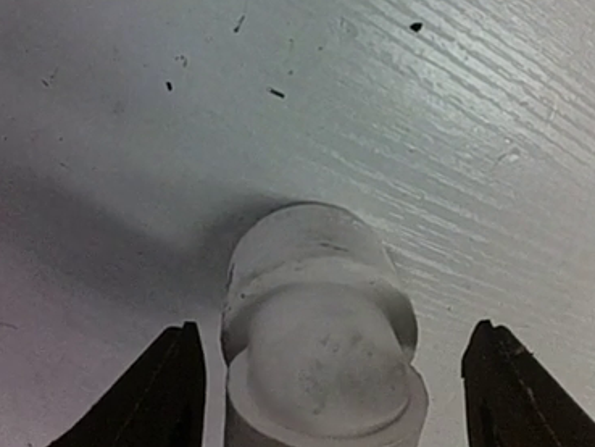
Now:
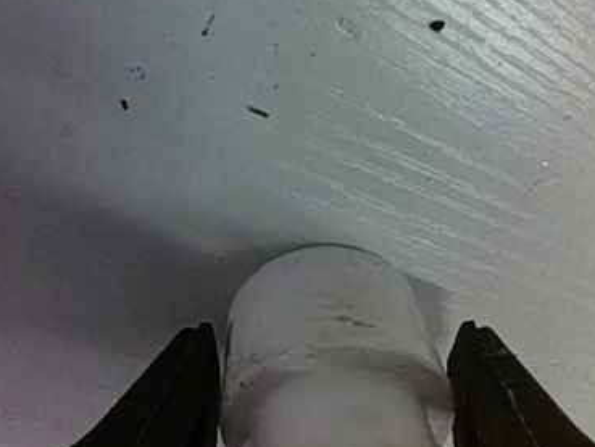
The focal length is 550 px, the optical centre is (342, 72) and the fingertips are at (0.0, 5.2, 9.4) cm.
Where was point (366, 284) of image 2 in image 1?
[346, 228]
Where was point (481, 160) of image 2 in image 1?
[453, 136]
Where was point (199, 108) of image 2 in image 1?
[229, 90]
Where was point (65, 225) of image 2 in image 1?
[110, 188]
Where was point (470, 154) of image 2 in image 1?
[443, 131]
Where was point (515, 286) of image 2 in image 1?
[487, 249]
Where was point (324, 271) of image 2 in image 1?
[313, 218]
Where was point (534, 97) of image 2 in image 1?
[495, 86]
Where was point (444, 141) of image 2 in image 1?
[422, 119]
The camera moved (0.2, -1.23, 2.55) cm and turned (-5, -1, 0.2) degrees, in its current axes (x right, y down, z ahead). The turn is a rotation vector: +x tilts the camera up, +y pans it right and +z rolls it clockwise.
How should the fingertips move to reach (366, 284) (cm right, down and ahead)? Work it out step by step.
Same point in image 1: (346, 228)
Lens distortion: small
Without the rotation = (346, 228) rotated by (5, 1, -0.2) degrees = (356, 177)
Parallax in y = 177 - 284 = -107 px
Pixels from centre = 177 - 72 = 105 px
Depth = (focal length * move down - pixels from centre * move ahead) / parallax = (550 * (-1.23) - 105 * 2.55) / (-107) = (-676.5 - 267.75) / (-107) = -944.25 / (-107) = 8.8 cm
Right of the camera ≈ 0.4 cm
Down from the camera ≈ 3.6 cm
From the fingertips = (right, down, depth) - fingertips = (0.4, 3.6, 8.8) - (0.0, 5.2, 9.4) = (0.4, -1.6, -0.6) cm
Is that point where the fingertips would close? maybe
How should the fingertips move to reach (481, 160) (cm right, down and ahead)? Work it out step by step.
Same point in image 1: (453, 136)
Lens distortion: small
Without the rotation = (453, 136) rotated by (5, 1, -0.2) degrees = (462, 87)
Parallax in y = 87 - 160 = -73 px
Pixels from centre = 87 - 72 = 15 px
Depth = (focal length * move down - pixels from centre * move ahead) / parallax = (550 * (-1.23) - 15 * 2.55) / (-73) = (-676.5 - 38.25) / (-73) = -714.75 / (-73) = 9.8 cm
Right of the camera = (x - centre x) * depth / focal length = (481 - 342) * 9.8 / 550 = 2.5 cm
Down from the camera = (y - centre y) * depth / focal length = (160 - 72) * 9.8 / 550 = 1.6 cm
From the fingertips = (right, down, depth) - fingertips = (2.5, 1.6, 9.8) - (0.0, 5.2, 9.4) = (2.5, -3.6, 0.4) cm
Is that point where the fingertips would close? no
